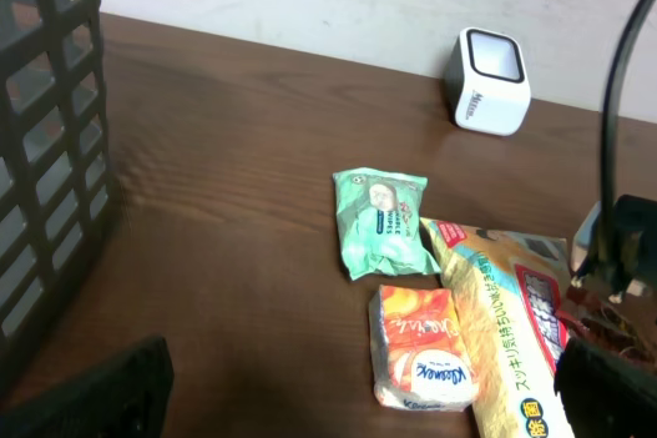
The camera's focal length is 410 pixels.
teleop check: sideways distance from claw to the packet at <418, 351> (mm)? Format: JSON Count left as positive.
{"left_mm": -33}
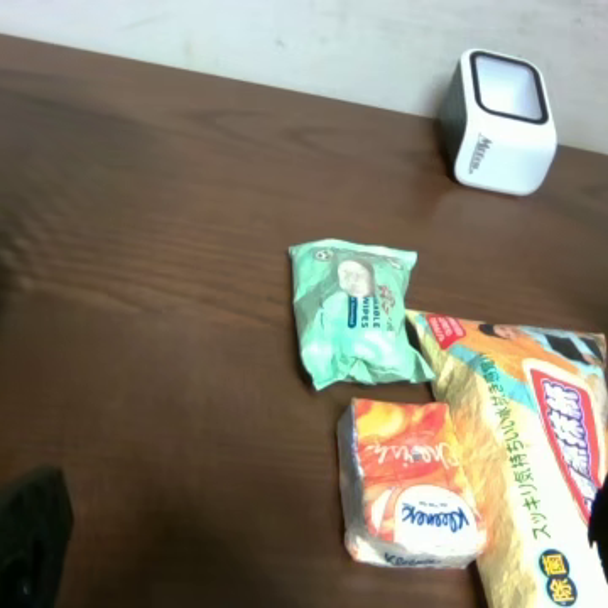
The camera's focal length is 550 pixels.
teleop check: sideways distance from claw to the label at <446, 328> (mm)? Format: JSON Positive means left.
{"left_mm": -68}
